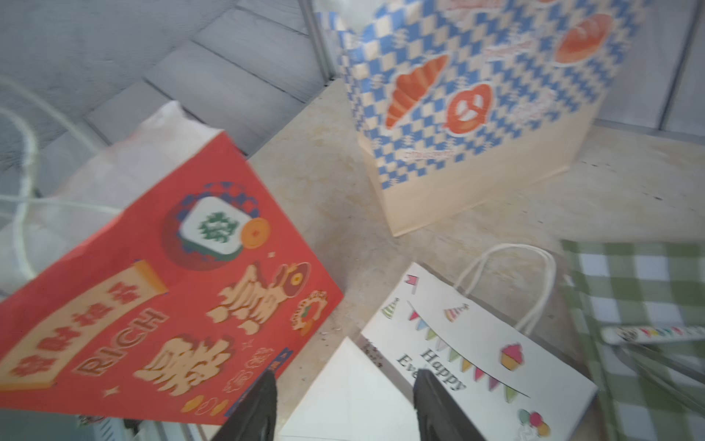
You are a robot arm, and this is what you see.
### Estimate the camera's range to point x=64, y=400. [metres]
I'd say 0.165 metres.

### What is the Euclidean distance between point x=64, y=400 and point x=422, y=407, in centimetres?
Straight line: 23.7 centimetres.

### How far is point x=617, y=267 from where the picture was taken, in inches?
It's about 10.5 inches away.

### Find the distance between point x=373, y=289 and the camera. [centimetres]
Roughly 35.2 centimetres.

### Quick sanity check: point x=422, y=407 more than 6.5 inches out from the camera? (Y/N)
N

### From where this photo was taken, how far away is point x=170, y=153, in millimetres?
Approximately 171 millimetres.

